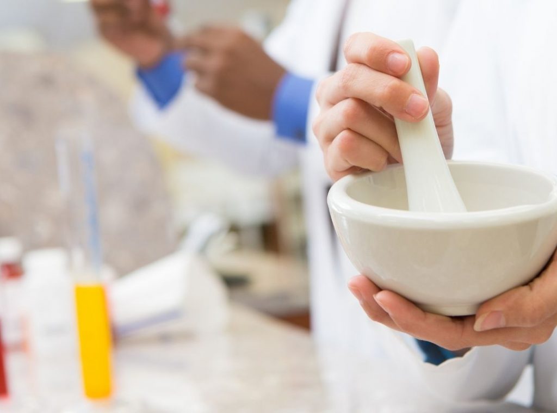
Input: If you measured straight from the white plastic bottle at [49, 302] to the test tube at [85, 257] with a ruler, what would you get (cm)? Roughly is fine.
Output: 20cm.
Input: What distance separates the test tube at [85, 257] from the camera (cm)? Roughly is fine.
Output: 98cm.
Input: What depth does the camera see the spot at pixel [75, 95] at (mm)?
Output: 1450mm.
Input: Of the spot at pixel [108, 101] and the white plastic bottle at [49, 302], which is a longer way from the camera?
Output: The spot at pixel [108, 101].
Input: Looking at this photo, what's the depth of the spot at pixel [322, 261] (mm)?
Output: 1183mm.
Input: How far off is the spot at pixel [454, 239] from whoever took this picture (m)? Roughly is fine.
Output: 0.62m.
